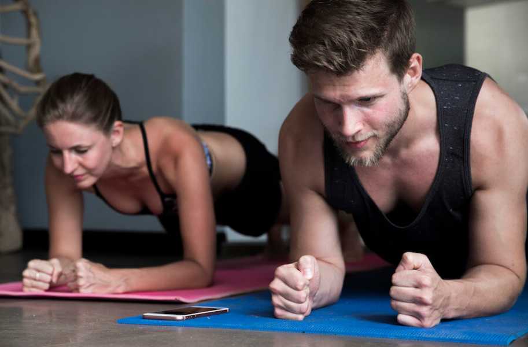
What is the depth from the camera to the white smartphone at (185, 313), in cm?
196.8
